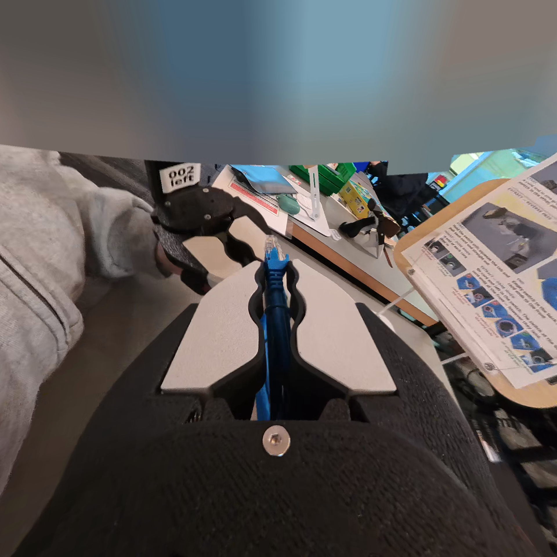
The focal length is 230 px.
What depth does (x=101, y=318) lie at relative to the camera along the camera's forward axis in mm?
262

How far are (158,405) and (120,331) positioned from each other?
0.255m

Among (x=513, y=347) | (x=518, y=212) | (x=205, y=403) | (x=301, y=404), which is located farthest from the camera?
(x=518, y=212)

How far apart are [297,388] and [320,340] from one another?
0.017 meters

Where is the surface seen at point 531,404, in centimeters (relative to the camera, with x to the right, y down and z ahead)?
(37.8, 18.9, 35.0)

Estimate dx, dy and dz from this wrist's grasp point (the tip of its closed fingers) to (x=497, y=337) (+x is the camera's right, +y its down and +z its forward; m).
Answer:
(0.358, 0.104, 0.236)

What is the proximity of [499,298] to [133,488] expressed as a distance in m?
0.526

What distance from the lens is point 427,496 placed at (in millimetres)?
42

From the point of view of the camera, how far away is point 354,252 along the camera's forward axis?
2.212 ft

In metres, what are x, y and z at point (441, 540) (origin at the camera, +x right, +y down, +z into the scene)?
(0.027, 0.043, 0.038)

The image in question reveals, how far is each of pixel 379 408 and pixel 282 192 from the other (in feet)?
1.998

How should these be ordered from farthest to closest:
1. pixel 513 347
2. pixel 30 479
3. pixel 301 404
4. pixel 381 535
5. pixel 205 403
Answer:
pixel 513 347, pixel 30 479, pixel 301 404, pixel 205 403, pixel 381 535

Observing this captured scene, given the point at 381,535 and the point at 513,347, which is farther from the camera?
the point at 513,347

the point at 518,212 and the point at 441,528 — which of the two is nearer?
the point at 441,528

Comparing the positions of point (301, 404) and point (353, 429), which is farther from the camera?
point (301, 404)

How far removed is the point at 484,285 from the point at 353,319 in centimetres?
45.6

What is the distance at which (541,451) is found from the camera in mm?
1273

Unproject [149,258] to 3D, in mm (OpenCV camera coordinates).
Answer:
(-147, -22, 266)

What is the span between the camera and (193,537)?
3.8cm

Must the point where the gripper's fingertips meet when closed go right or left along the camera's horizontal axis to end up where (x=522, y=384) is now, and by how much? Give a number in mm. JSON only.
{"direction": "right", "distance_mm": 373}

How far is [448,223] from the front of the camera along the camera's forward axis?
450 mm

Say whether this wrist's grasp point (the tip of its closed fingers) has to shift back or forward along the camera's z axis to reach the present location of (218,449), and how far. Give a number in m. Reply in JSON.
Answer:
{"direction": "back", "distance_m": 0.096}

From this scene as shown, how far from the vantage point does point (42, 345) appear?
14.9 cm

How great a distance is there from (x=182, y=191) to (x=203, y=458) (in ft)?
0.759

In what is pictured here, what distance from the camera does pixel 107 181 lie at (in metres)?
1.173

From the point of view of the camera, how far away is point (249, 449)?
49 millimetres

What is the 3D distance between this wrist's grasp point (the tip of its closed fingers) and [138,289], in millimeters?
246
